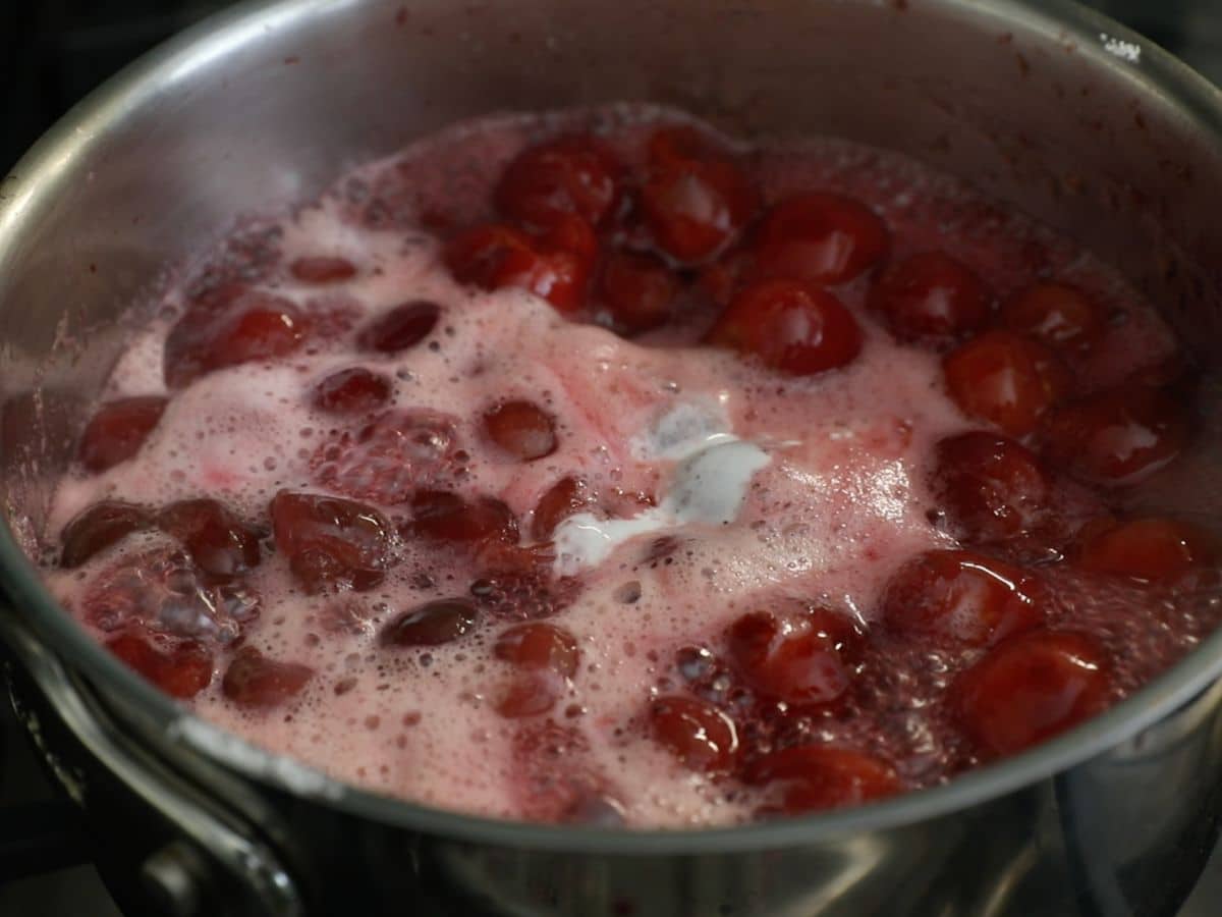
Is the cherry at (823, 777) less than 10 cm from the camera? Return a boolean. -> false
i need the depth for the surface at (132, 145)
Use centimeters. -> ~38.6 cm
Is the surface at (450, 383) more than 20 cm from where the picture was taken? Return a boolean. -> true
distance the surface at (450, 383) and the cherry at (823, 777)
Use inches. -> ~4.6 in
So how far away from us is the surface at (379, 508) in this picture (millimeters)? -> ~374 mm
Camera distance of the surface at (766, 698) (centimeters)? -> ~33.8 cm
